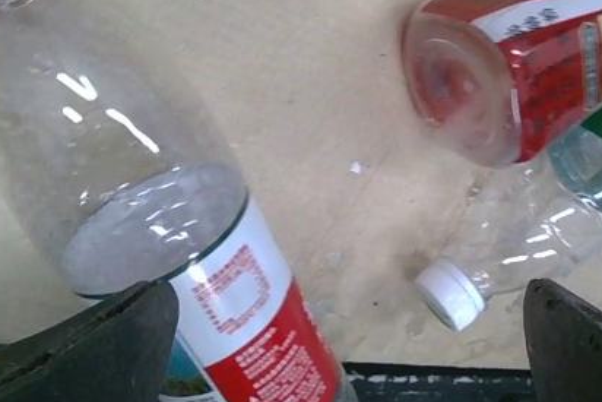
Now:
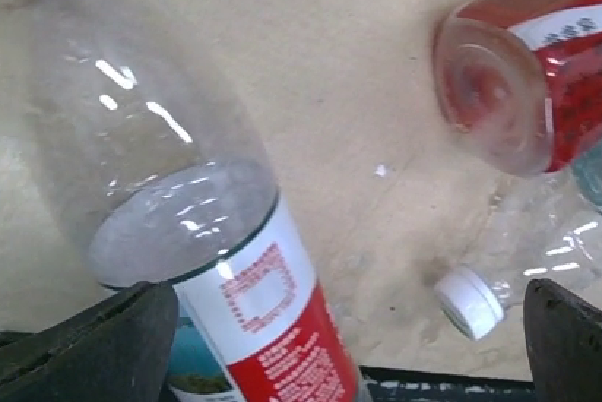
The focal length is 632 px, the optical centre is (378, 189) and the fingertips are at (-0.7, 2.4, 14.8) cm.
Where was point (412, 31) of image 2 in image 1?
[379, 28]
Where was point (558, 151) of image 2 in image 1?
[528, 141]
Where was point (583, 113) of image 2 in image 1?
[550, 102]
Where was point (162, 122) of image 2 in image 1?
[125, 131]
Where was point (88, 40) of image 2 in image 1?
[50, 52]
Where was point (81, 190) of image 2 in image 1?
[52, 201]
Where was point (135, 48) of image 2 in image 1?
[99, 58]
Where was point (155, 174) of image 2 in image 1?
[127, 182]
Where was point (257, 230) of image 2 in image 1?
[228, 232]
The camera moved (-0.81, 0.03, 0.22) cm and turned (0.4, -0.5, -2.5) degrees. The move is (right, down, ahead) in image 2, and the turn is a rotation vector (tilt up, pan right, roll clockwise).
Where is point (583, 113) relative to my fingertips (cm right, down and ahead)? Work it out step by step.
Same point in image 1: (550, 102)
Lens distortion: small
Without the rotation = (550, 102) rotated by (-0.4, 0.5, 2.5) degrees = (559, 114)
Disparity in x = 559 - 583 = -24 px
Pixels from centre = 559 - 378 = 181 px
Depth = (focal length · move right - pixels from centre · move ahead) / disparity = (632 · (-0.81) - 181 · 0.22) / (-24) = (-511.92 - 39.82) / (-24) = -551.74 / (-24) = 23.0 cm
Right of the camera = (x - centre x) · depth / focal length = (583 - 378) · 23.0 / 632 = 7.5 cm
Down from the camera = (y - centre y) · depth / focal length = (113 - 189) · 23.0 / 632 = -2.8 cm
Offset = (right, down, depth) - fingertips = (7.5, -2.8, 23.0) - (-0.7, 2.4, 14.8) = (8.2, -5.2, 8.2) cm
Would the fingertips close on that exact spot? no
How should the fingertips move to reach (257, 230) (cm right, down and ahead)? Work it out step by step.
Same point in image 1: (228, 232)
Lens distortion: small
Without the rotation = (228, 232) rotated by (-0.4, 0.5, 2.5) degrees = (232, 230)
Disparity in x = 232 - 257 = -25 px
Pixels from centre = 232 - 378 = -146 px
Depth = (focal length · move right - pixels from centre · move ahead) / disparity = (632 · (-0.81) - (-146) · 0.22) / (-25) = (-511.92 - (-32.12)) / (-25) = -479.8 / (-25) = 19.2 cm
Right of the camera = (x - centre x) · depth / focal length = (257 - 378) · 19.2 / 632 = -3.7 cm
Down from the camera = (y - centre y) · depth / focal length = (230 - 189) · 19.2 / 632 = 1.2 cm
Offset = (right, down, depth) - fingertips = (-3.7, 1.2, 19.2) - (-0.7, 2.4, 14.8) = (-3.0, -1.2, 4.4) cm
Would the fingertips close on that exact spot? no
